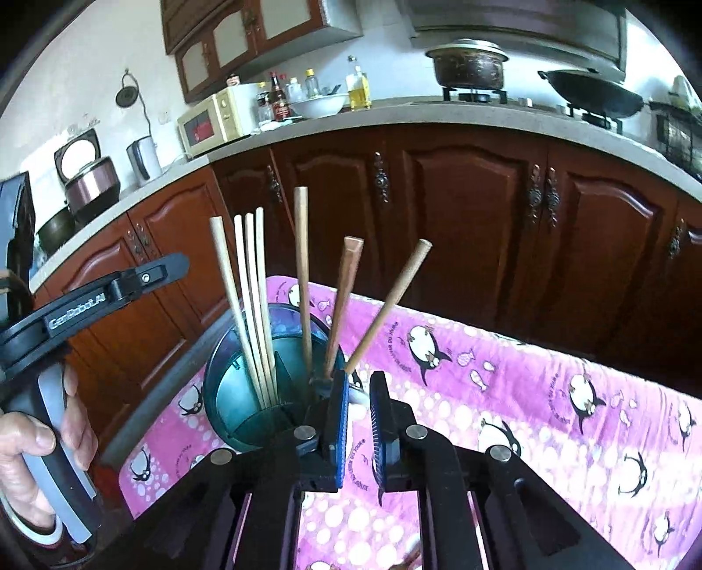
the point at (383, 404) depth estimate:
9.5 centimeters.
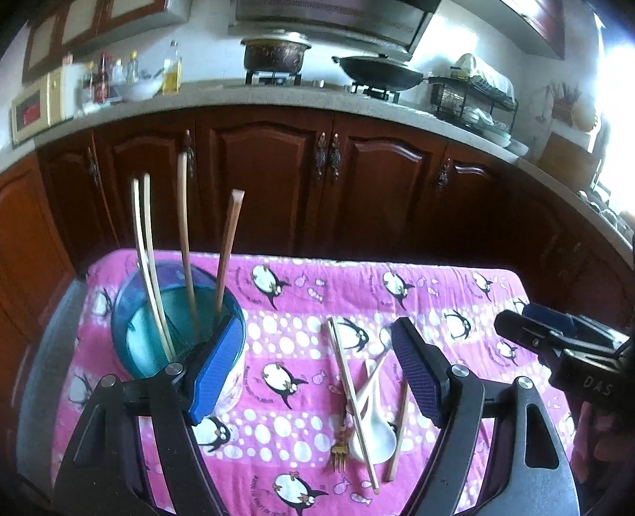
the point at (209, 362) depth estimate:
8.1 centimeters.
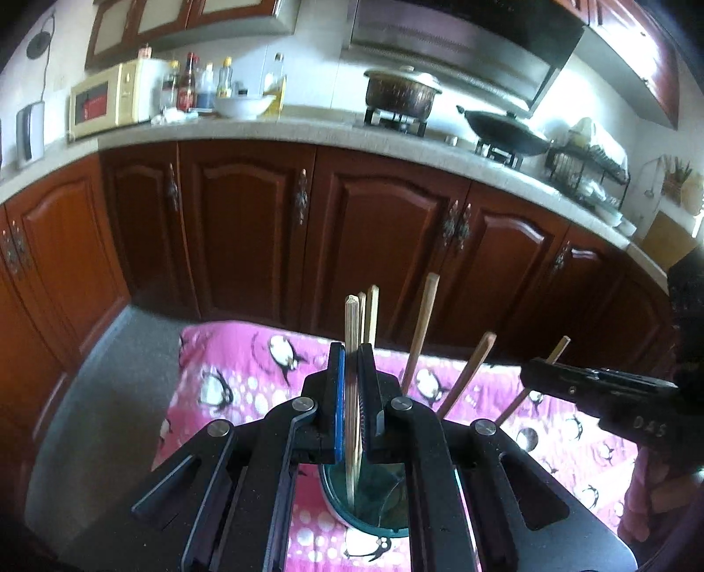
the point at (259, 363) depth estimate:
31.4 centimeters.
